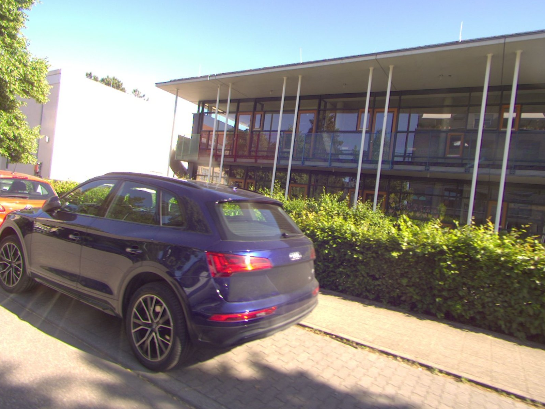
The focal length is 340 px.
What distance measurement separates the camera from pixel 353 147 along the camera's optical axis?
13.4 m

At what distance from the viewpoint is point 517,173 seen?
10.3 metres

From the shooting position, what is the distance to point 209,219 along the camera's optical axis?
9.69 feet

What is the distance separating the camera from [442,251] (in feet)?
17.1

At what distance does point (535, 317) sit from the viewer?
4.42 meters

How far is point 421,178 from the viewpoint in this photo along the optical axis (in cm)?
1364

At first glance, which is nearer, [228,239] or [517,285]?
[228,239]

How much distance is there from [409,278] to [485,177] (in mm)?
8319

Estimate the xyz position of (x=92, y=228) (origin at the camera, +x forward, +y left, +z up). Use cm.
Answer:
(353, 184, -24)

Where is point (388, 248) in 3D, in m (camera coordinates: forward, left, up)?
(5.76, -2.02, -0.74)

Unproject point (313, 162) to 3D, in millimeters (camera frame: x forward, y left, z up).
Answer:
(14379, -1769, 1727)

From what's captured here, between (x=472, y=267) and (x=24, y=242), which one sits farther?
(x=472, y=267)

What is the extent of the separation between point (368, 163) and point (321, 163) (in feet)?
6.65

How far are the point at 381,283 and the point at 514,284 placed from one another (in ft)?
6.25

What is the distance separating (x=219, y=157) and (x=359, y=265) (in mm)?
12706

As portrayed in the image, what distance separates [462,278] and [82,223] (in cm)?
519

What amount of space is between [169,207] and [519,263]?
15.6 ft

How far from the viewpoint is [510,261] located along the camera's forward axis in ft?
15.3

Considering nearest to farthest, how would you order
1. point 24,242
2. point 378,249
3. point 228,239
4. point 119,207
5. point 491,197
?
point 228,239 < point 119,207 < point 24,242 < point 378,249 < point 491,197

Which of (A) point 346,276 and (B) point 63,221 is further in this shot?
(A) point 346,276

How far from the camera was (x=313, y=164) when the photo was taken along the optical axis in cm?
1439

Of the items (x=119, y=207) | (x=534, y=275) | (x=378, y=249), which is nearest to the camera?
(x=119, y=207)

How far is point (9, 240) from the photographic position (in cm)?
447
